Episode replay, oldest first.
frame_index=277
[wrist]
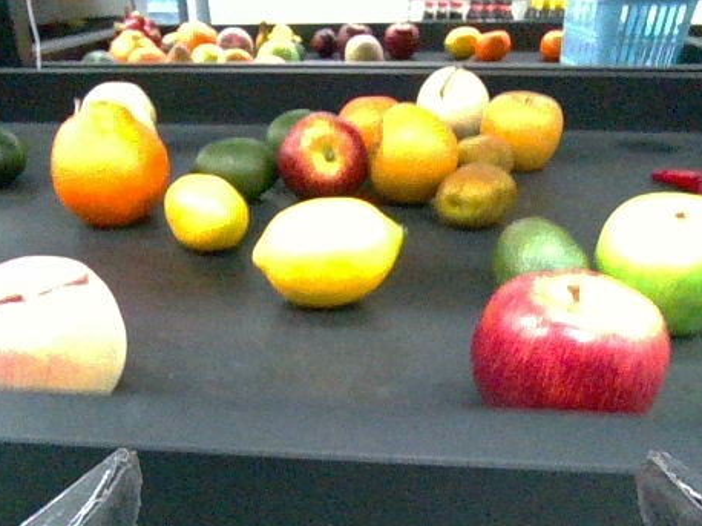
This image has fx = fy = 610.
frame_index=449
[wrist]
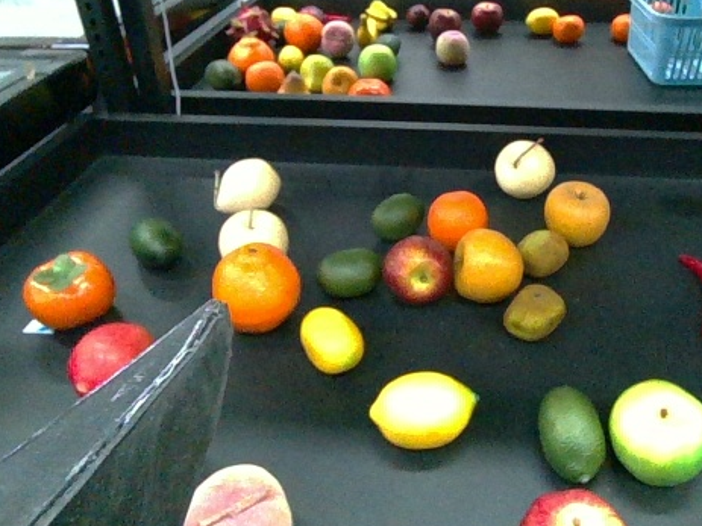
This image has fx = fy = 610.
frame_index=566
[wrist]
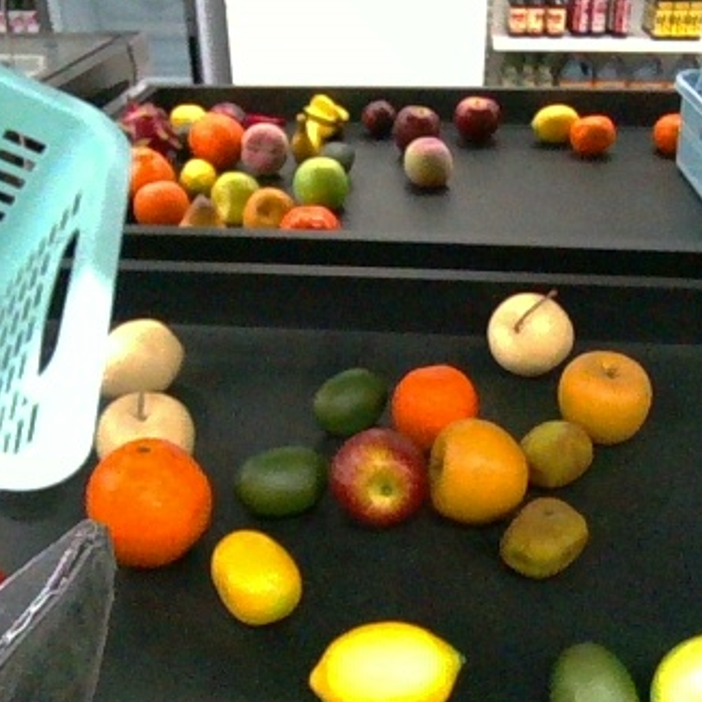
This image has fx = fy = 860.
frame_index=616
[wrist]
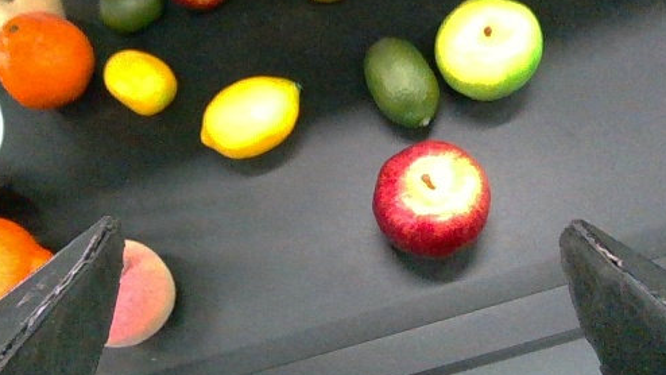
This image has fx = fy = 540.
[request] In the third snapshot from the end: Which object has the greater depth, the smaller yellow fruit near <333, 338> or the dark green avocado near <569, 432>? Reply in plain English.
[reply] The smaller yellow fruit is farther.
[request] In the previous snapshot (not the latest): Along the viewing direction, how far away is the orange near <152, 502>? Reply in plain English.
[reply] About 25.4 inches from the camera.
